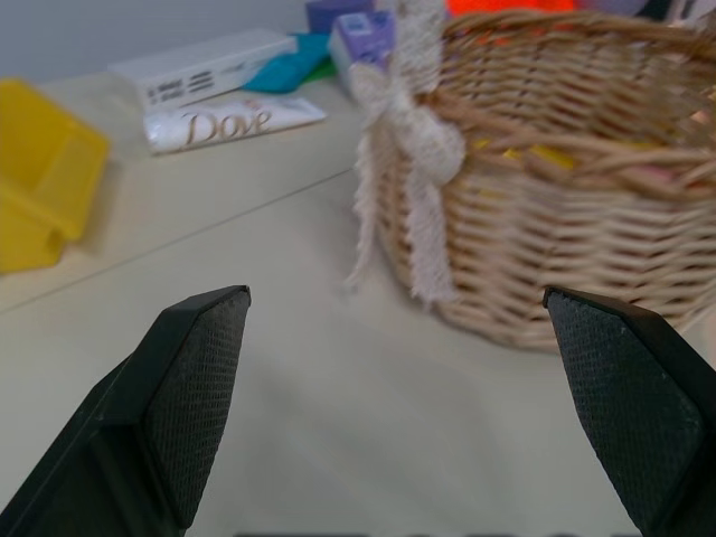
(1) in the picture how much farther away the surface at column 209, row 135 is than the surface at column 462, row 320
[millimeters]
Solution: 178
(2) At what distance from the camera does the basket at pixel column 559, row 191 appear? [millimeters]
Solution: 153
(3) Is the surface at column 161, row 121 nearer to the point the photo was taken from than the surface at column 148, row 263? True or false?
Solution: False
